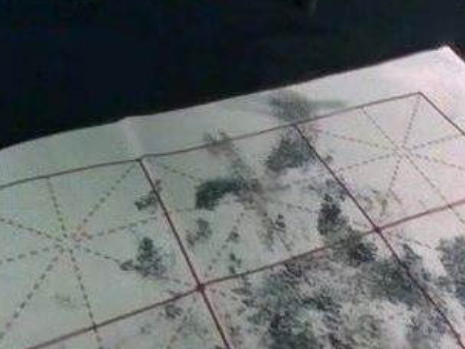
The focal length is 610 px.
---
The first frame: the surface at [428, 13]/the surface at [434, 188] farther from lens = surface at [428, 13]
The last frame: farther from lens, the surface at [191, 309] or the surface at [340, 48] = surface at [340, 48]
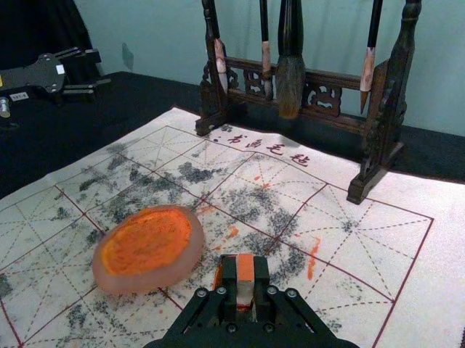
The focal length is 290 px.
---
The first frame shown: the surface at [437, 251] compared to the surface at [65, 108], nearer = surface at [437, 251]
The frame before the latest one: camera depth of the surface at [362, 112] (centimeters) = 38.6
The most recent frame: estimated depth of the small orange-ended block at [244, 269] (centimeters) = 15.5
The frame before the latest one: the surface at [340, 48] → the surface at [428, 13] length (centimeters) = 9.8
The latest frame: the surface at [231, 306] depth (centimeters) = 14.0
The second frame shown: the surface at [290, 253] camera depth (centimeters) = 24.2
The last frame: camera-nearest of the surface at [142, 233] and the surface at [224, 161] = surface at [142, 233]
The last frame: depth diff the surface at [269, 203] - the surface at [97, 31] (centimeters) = -52.4
